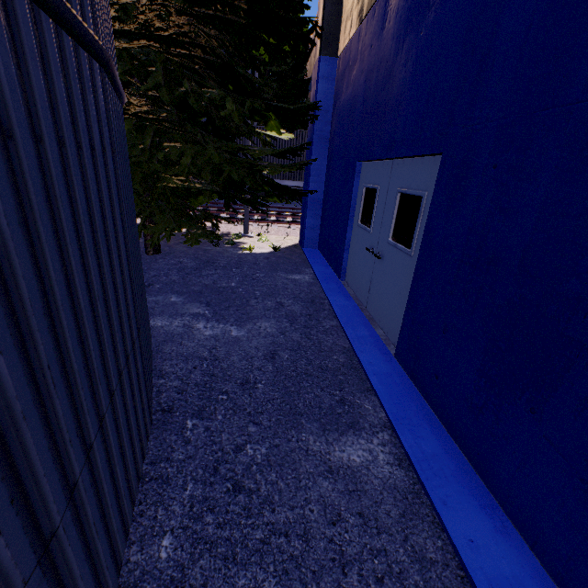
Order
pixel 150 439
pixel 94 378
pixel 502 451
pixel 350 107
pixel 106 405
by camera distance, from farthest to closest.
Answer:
pixel 350 107
pixel 150 439
pixel 502 451
pixel 106 405
pixel 94 378

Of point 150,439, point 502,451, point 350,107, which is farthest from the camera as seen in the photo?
point 350,107

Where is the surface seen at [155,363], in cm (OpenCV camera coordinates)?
(-167, 84, 355)

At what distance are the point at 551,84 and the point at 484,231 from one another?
100 cm

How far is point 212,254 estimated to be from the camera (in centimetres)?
818

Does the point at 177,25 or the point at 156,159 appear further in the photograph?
the point at 156,159

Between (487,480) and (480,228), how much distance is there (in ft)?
6.71

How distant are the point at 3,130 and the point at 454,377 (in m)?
3.27

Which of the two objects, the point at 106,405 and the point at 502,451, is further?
the point at 502,451

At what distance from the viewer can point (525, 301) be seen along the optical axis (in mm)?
2047

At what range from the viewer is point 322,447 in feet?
8.59

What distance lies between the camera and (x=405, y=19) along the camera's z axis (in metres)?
3.95

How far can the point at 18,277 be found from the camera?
35.6 inches

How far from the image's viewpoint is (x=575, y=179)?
174 centimetres

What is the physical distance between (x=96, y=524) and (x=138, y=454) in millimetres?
833

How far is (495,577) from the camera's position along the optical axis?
1.80 m

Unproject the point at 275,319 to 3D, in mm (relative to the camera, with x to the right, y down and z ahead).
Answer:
(-310, 416, 4836)

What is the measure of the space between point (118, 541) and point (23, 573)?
1.00 meters

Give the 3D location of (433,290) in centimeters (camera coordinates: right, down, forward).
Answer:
(148, -3, 313)

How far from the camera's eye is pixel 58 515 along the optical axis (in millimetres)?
1081

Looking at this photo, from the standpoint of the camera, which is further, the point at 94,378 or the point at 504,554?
the point at 504,554

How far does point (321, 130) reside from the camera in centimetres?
820

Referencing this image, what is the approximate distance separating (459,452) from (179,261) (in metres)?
6.78
